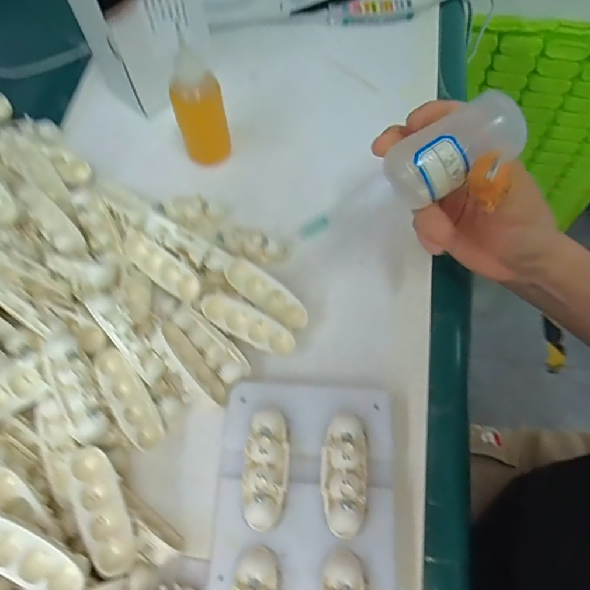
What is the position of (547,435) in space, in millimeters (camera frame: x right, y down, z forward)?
(241, 134, 440)

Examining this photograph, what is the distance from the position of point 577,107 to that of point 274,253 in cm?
84.1

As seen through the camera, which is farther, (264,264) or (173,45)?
(173,45)

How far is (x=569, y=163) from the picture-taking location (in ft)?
3.240

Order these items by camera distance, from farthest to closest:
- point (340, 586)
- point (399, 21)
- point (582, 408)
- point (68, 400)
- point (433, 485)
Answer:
point (582, 408), point (399, 21), point (433, 485), point (68, 400), point (340, 586)

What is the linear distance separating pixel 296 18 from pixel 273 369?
1.143 ft

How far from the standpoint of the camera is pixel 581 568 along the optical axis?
35.9 cm

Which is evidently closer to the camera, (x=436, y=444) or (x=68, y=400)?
(x=68, y=400)

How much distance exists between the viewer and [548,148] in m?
0.961

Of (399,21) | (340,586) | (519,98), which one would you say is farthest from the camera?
(519,98)

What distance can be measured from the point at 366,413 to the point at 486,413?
0.974 m

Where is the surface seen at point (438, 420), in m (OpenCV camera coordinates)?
(0.094, 0.082, 0.304)

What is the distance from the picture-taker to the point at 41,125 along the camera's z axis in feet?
1.277

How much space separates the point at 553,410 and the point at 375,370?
38.31 inches

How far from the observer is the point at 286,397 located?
0.924ft

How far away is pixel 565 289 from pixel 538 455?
0.200 metres

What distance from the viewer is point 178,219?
35.4 cm

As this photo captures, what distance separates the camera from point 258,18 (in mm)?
457

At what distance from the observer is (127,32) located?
1.124ft

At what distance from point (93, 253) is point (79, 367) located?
10.3 cm

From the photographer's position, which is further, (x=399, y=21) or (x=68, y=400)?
(x=399, y=21)

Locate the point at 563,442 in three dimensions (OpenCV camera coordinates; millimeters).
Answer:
(253, 139, 436)

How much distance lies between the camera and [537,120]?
0.916 metres
